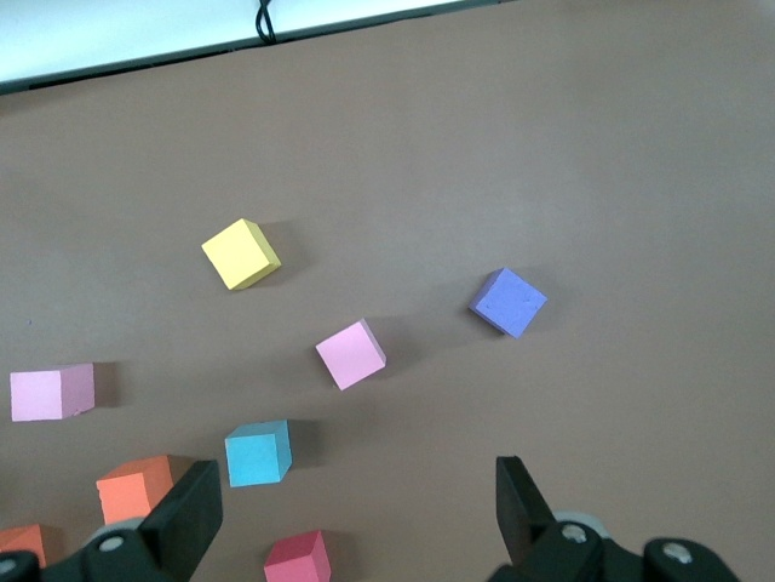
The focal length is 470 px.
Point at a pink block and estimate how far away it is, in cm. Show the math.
Location: (351, 354)
Edges: (329, 368), (376, 341)
Size in the image = sqrt((376 - 329)**2 + (368 - 341)**2) = 54 px
Actual size ~ 6.3 cm
Distance from the camera = focal length * actual size / size in the image = 470 * 6.3 / 54 = 54.8 cm
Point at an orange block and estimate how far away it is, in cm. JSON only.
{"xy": [133, 488], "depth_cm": 55.4}
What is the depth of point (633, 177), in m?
0.59
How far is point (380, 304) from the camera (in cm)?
60.2
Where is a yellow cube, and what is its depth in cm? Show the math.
Location: (240, 254)
Edges: (225, 230), (257, 280)
Size in the image = sqrt((257 - 225)**2 + (280 - 230)**2) = 59 px
Actual size ~ 6.9 cm
Distance from the camera = focal length * actual size / size in the image = 470 * 6.9 / 59 = 55.0 cm
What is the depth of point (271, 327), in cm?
60.8
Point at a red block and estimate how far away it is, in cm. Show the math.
Location: (297, 558)
Edges: (269, 555), (327, 555)
Size in the image = 327 - 269 = 58 px
Actual size ~ 7.1 cm
Distance from the camera = focal length * actual size / size in the image = 470 * 7.1 / 58 = 57.5 cm
